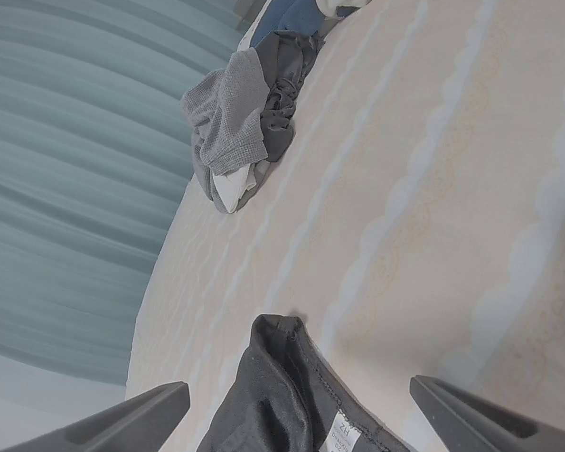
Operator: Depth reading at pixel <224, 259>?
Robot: 334 mm
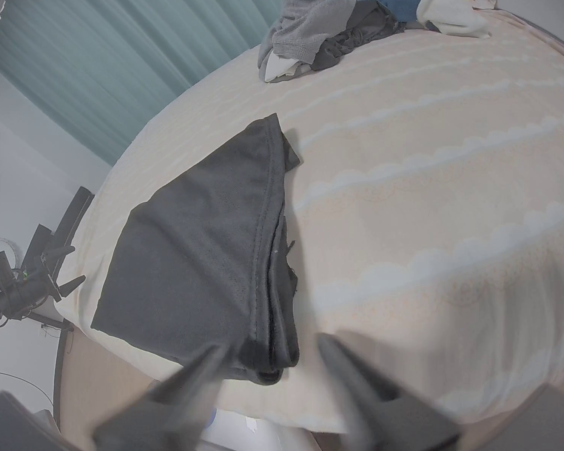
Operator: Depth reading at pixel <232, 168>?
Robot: 224 mm
